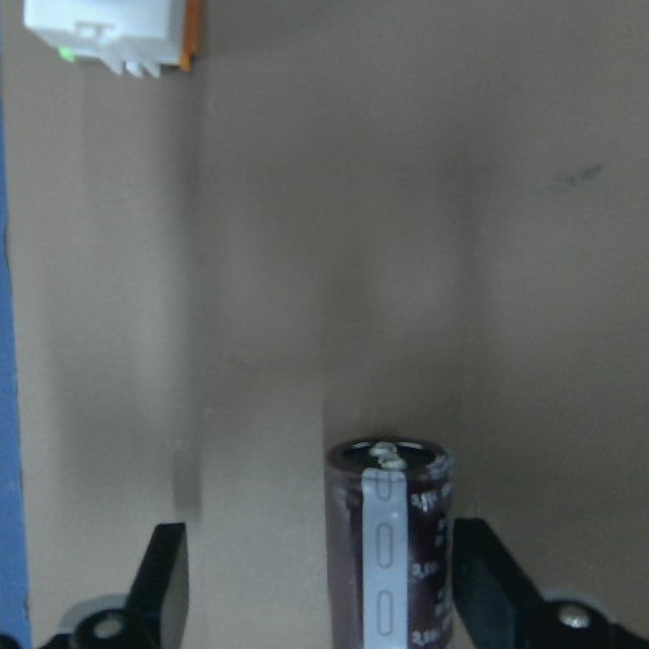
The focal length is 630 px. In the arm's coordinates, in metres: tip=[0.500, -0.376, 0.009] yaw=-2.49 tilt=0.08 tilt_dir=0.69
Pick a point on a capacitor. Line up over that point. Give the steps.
Capacitor: pixel (387, 483)
Spot straight below the gripper: (317, 533)
Offset right in the image ≈ 0.015 m
Offset up in the image ≈ 0.025 m
Image right, in the arm's axes = (cos(yaw), sin(yaw)) = (cos(-2.49), sin(-2.49)) = (-0.795, -0.606)
Image up, in the arm's axes = (-sin(yaw), cos(yaw)) = (0.606, -0.795)
Move = offset right · image right + offset up · image up = 0.015 · (-0.795, -0.606) + 0.025 · (0.606, -0.795) = (0.003, -0.029) m
New position = tip + move = (0.500, -0.376) + (0.003, -0.029) = (0.503, -0.405) m
Length of the move = √(0.003² + (-0.029)²) = 0.029 m
Already lined up (within 0.02 m)? 0.029 ≥ 0.02, so no
